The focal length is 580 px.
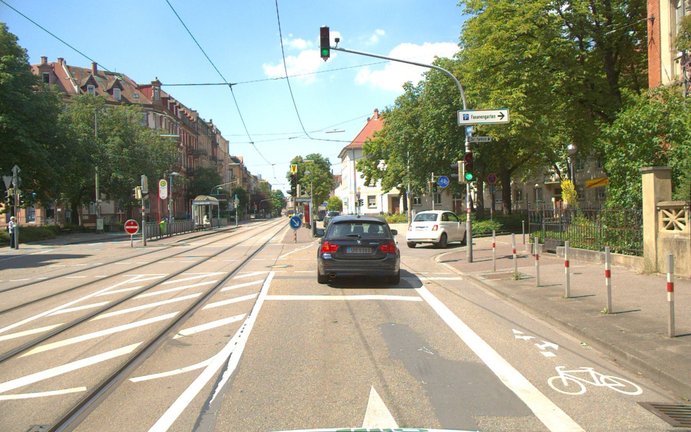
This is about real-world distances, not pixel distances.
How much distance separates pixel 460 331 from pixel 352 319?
1563 mm

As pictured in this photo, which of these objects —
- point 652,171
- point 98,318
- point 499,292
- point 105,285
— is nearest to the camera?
point 98,318

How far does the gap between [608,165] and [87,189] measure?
52.0 meters

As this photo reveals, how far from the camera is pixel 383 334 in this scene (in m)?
7.24

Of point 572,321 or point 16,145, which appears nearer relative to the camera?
point 572,321

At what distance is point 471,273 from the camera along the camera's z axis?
1354cm

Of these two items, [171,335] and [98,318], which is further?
[98,318]

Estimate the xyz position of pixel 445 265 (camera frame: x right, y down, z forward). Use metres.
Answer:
(2.64, 1.43, 16.34)

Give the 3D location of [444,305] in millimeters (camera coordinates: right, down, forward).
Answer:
(1555, 1478, 9690)

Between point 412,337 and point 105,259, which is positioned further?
point 105,259

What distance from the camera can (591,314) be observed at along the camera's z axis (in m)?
8.02

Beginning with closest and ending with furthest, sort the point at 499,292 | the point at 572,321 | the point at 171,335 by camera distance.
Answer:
the point at 171,335
the point at 572,321
the point at 499,292

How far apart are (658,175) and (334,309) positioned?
24.0 feet

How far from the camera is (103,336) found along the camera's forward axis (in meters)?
7.05

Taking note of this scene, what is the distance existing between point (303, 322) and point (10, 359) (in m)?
3.50

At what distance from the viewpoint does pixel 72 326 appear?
26.1ft

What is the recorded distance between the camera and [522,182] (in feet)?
234

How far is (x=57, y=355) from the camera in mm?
6190

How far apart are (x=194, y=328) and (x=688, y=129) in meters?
9.97

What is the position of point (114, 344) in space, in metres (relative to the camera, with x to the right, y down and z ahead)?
(-2.71, 1.45, 6.66)

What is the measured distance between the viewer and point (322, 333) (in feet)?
23.9

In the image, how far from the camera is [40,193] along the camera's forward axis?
4499cm

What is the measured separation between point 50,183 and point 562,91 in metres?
36.9
